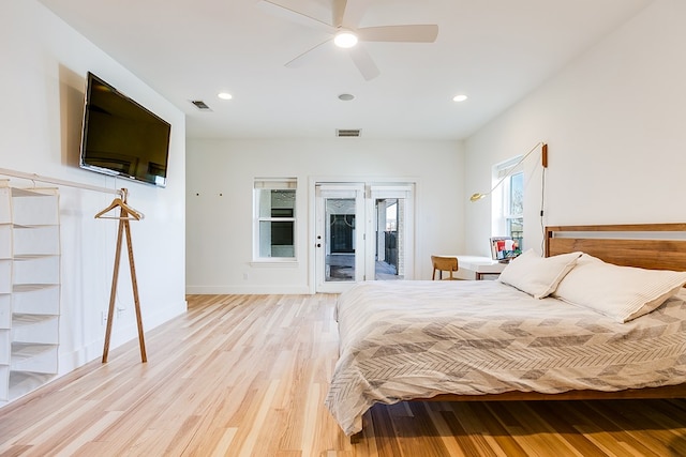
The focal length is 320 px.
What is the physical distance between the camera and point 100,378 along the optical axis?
239cm

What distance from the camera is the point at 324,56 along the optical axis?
2840 millimetres

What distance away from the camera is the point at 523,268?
2.73 m

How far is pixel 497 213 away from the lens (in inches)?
179

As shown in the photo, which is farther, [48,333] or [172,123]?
[172,123]

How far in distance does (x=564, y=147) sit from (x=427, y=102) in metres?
1.56

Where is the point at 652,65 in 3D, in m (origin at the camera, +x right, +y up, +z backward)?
(2.11, 1.11, -2.20)

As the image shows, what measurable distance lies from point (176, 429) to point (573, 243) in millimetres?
3324

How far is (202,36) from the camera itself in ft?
8.43

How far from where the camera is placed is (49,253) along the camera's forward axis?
227 cm

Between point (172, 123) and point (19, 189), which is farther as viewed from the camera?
point (172, 123)

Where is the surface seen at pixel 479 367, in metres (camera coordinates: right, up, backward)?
(0.71, -0.72, -1.68)

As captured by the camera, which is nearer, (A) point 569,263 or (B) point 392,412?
(B) point 392,412

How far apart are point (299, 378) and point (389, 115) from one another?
134 inches

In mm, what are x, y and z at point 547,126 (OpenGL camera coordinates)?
(2089, 1042, -3311)

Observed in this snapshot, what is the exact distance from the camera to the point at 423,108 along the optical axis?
161 inches

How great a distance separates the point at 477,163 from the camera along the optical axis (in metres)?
5.04

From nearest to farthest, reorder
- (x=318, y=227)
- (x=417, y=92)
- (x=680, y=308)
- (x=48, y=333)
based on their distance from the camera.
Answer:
1. (x=680, y=308)
2. (x=48, y=333)
3. (x=417, y=92)
4. (x=318, y=227)

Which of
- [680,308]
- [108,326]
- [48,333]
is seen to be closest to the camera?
[680,308]

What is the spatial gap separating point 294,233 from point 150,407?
385 centimetres

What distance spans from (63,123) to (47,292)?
4.18 feet

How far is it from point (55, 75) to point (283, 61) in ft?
5.68

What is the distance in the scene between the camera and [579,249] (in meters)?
2.82
